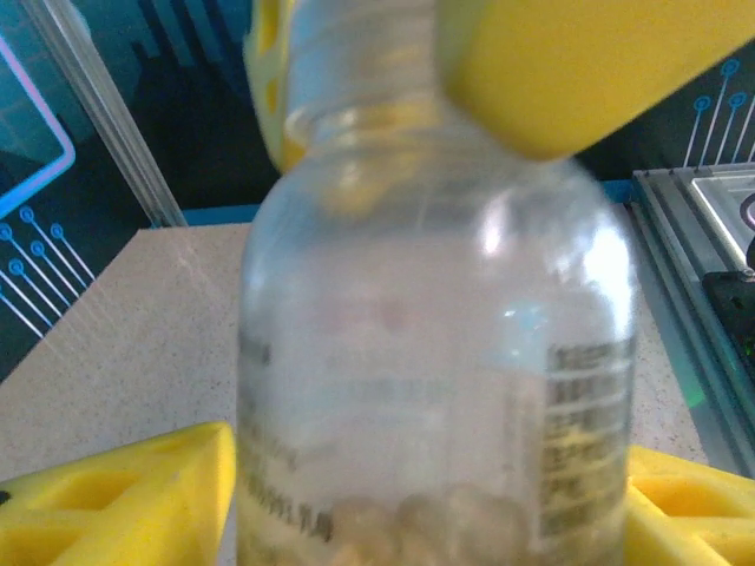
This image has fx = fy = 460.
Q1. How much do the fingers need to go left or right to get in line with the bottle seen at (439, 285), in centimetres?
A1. Right: 0.5 cm.

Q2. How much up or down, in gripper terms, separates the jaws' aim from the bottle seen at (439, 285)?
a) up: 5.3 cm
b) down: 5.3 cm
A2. a)

